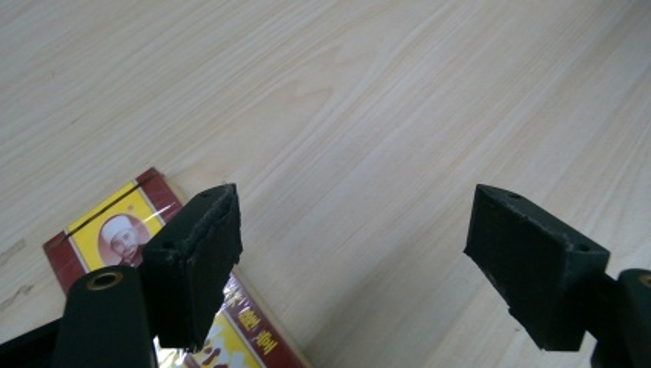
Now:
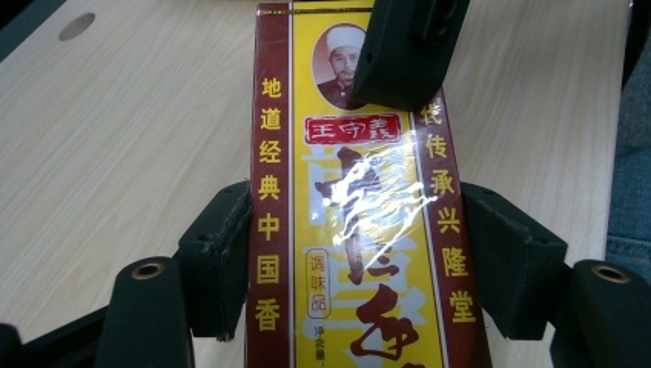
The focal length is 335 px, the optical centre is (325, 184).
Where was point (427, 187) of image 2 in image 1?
out of view
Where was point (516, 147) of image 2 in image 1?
out of view
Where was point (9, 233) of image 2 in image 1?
[213, 28]
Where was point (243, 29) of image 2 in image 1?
out of view
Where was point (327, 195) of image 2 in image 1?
out of view
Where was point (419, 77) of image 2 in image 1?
moved
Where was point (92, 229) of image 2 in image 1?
[309, 52]
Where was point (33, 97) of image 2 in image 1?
out of view
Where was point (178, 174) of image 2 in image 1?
[408, 34]
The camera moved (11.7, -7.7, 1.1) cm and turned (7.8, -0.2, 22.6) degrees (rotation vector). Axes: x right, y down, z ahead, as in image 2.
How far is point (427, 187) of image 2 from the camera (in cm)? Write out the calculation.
Match in image 1: out of view, so can't triangulate
Estimated depth ≈ 8.2 cm
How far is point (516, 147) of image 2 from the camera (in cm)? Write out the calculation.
Match in image 1: out of view, so can't triangulate
Estimated depth ≈ 16.6 cm
